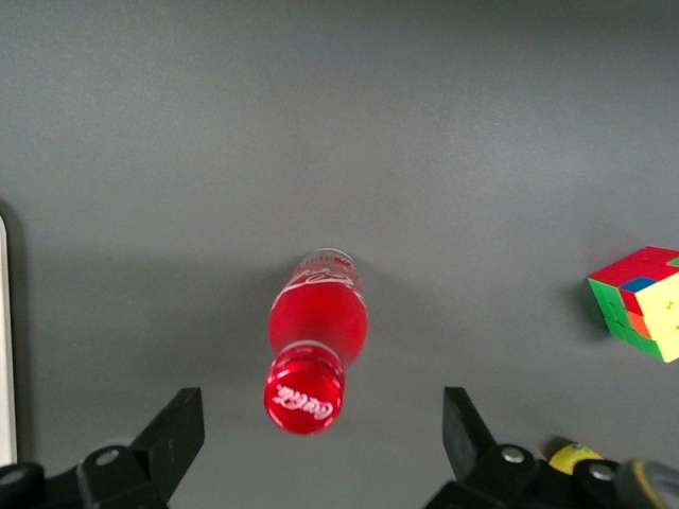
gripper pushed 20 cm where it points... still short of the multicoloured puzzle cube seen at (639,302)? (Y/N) N
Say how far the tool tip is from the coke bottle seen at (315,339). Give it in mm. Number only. 21
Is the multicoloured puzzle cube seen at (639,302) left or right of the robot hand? right
